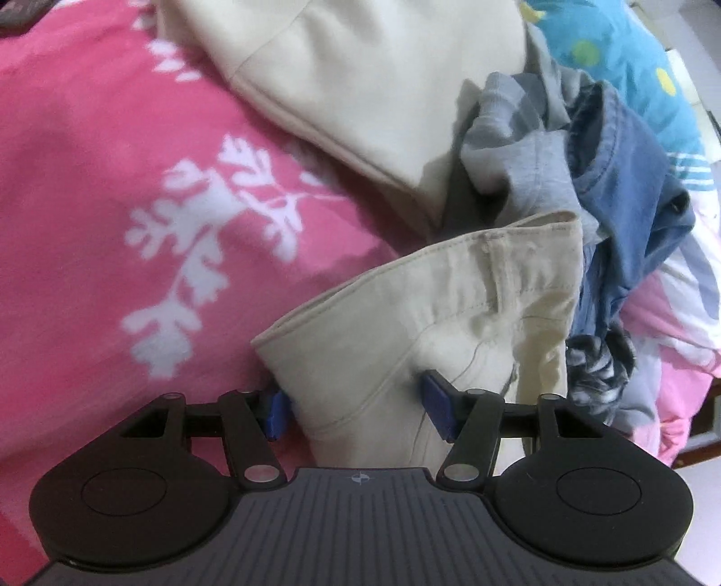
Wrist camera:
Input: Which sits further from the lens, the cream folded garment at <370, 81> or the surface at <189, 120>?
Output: cream folded garment at <370, 81>
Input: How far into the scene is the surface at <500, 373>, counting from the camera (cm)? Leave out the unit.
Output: 15.2
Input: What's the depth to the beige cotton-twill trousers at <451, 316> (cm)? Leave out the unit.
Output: 13.8
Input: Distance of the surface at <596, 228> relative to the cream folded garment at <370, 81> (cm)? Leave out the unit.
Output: 17.0
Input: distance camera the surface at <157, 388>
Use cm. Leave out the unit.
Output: 9.9
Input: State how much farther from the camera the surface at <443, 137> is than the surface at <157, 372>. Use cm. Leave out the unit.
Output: 9.7
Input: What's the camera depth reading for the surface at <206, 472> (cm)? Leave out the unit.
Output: 5.9
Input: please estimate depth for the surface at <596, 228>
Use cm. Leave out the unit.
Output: 18.3
